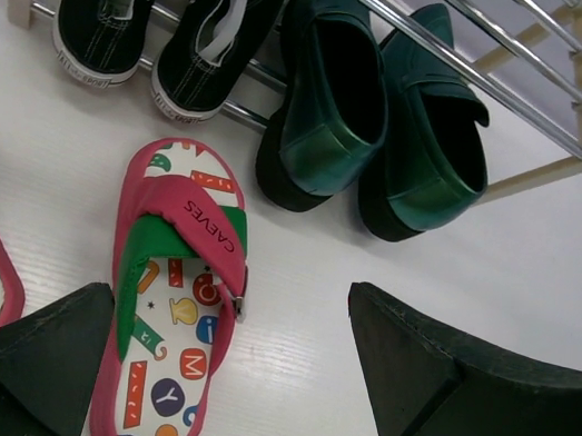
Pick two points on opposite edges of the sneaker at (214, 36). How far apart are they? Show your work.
Real span ~ 6.4 cm
Edges: (181, 21), (252, 55)
Span in the image = sqrt((252 - 181)**2 + (55 - 21)**2) = 79 px
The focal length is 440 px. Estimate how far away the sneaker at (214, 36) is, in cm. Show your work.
Depth = focal length * real span / span in the image = 440 * 6.4 / 79 = 35.6 cm
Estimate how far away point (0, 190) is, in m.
0.319
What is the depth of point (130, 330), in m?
0.301
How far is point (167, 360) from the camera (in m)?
0.314
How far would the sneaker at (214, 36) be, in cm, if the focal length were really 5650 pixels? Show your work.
Depth = focal length * real span / span in the image = 5650 * 6.4 / 79 = 457.7 cm
